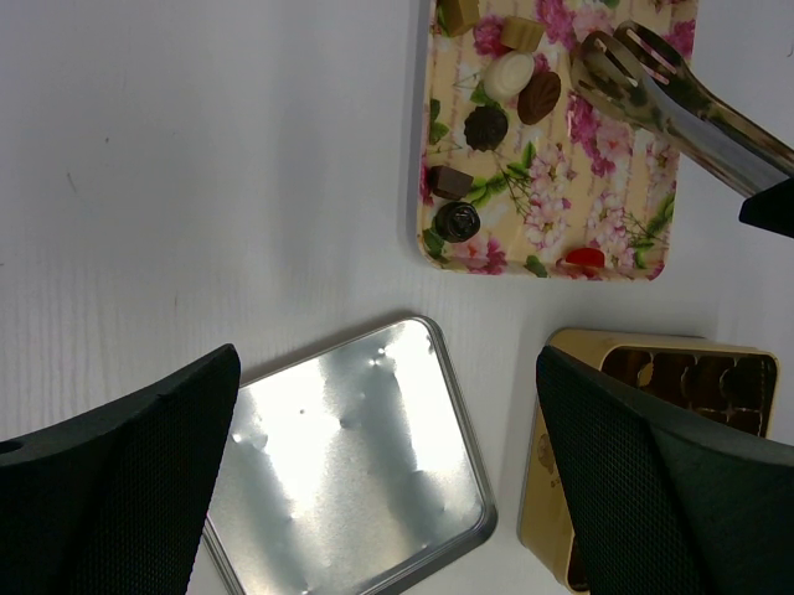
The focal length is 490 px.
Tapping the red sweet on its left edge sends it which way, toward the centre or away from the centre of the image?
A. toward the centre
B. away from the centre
B.
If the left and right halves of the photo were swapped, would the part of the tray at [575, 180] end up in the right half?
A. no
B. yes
A.
